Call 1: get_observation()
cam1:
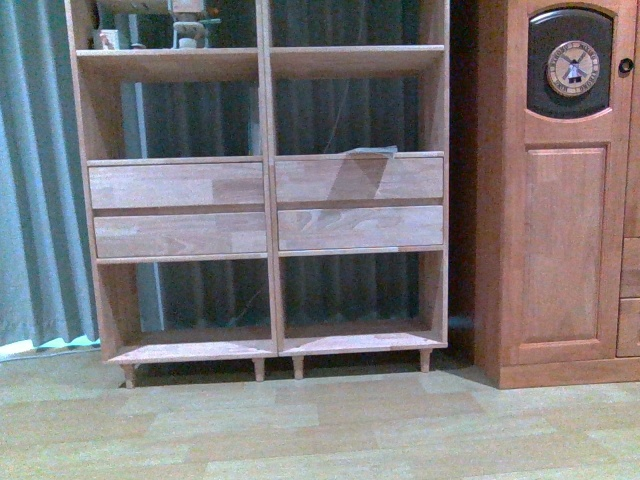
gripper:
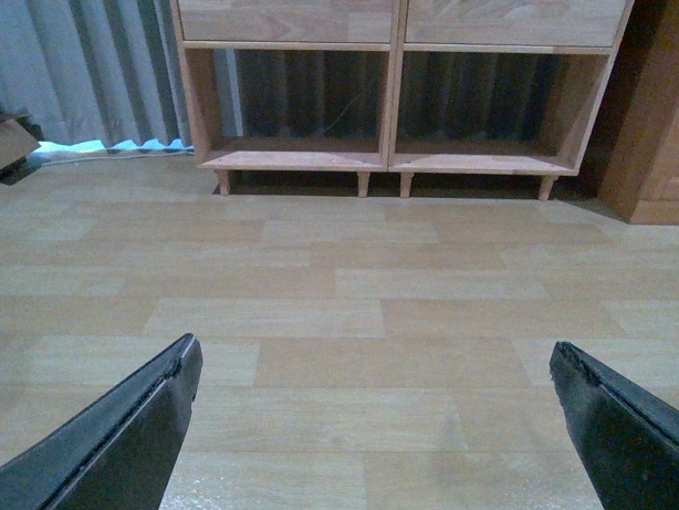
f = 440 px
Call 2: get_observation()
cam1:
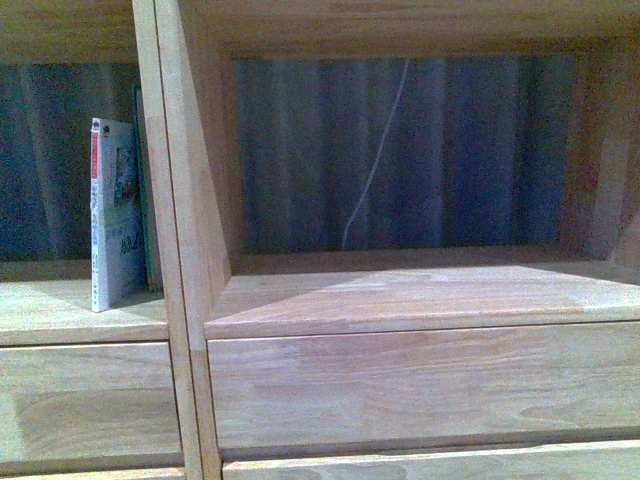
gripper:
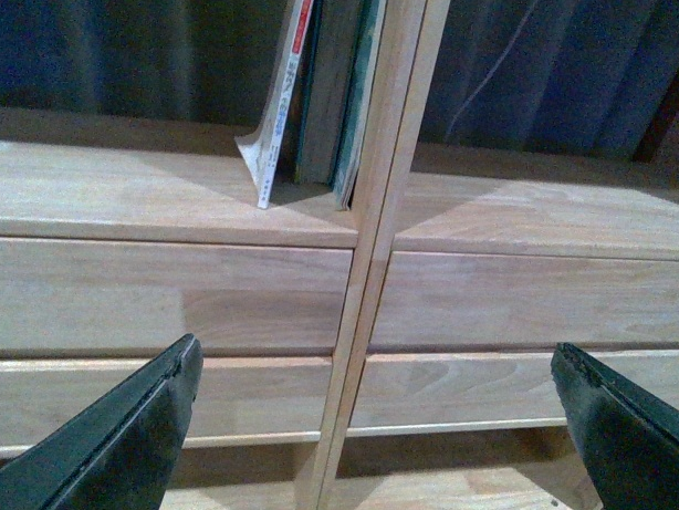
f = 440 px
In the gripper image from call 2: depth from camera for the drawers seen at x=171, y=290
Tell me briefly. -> That's 424mm.
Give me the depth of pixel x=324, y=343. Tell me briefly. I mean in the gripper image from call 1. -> About 835mm from the camera.
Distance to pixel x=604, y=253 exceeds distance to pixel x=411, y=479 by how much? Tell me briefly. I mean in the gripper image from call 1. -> 533mm more distance.
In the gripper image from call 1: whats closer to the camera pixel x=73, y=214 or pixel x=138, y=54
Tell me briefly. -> Should be pixel x=73, y=214.
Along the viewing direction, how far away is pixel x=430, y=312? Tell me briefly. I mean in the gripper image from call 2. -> Somewhere near 498mm.
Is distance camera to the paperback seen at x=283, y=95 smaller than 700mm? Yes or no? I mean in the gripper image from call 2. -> Yes.
